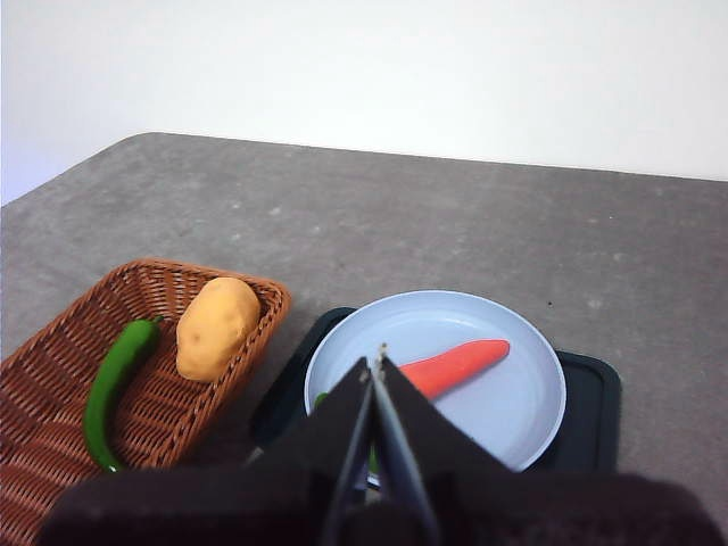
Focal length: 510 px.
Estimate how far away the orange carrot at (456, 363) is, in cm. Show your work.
True size ~ 2.8 cm
Edges: (451, 348), (463, 382)
Apparent size = sqrt((463 - 451)**2 + (382 - 348)**2) = 36 px
Depth = focal length * true size / apparent size = 510 * 2.8 / 36 = 39.7 cm
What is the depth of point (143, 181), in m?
0.816
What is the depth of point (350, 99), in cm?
78.6
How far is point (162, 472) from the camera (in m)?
0.057
